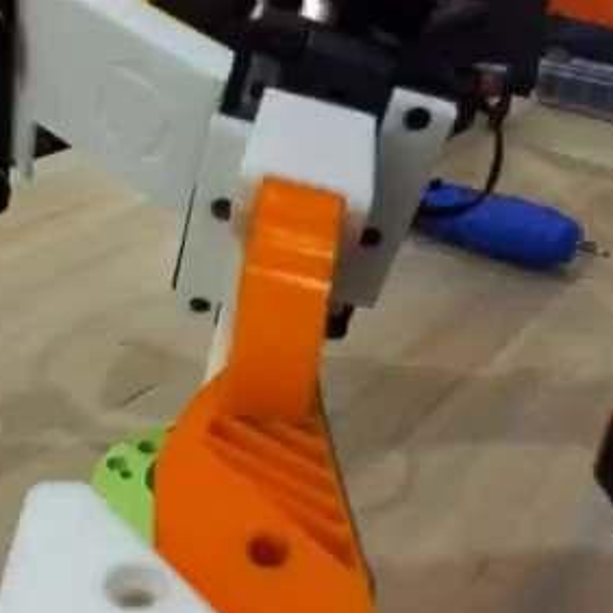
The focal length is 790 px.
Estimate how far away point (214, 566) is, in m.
0.111
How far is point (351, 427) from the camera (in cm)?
45.1
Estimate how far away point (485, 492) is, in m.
0.416
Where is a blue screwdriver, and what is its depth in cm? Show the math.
Pixel: (503, 227)
Opposite edges: (503, 261), (523, 200)
Size in the image = sqrt((523 - 503)^2 + (261 - 200)^2) = 64 px
True size: about 4.8 cm
Depth = focal length * true size / size in the image = 790 * 4.8 / 64 = 59.2 cm
